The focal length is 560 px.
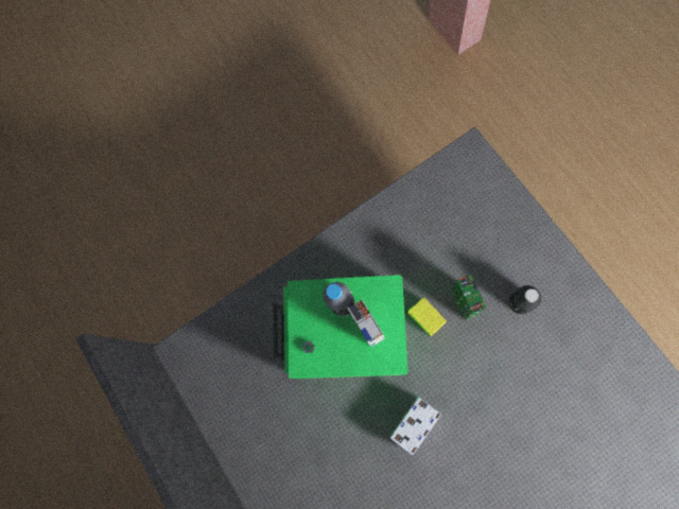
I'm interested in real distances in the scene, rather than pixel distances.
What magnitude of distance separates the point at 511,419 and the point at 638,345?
376mm

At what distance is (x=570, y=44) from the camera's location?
230.3 cm

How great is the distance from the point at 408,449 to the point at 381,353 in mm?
258

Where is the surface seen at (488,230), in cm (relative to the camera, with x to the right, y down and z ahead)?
(40.9, -6.5, 154.2)

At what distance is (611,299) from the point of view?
1.469 m

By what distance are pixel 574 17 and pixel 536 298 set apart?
1.537 m

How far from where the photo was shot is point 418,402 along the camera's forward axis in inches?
54.49

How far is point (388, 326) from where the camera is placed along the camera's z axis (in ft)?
4.327

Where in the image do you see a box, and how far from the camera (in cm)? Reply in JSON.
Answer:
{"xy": [366, 322], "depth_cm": 116.2}

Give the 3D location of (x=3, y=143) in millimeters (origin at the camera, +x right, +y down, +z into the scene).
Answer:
(-1479, -488, 2476)

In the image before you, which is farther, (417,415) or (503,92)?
(503,92)

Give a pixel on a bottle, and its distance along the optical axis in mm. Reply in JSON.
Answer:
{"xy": [338, 298], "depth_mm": 1175}

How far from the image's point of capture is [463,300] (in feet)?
4.579

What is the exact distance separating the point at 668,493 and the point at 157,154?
2127mm

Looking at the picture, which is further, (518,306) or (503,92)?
(503,92)

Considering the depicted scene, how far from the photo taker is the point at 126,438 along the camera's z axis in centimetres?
213.7

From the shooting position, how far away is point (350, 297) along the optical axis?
1.209 metres

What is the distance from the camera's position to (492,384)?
4.767 feet
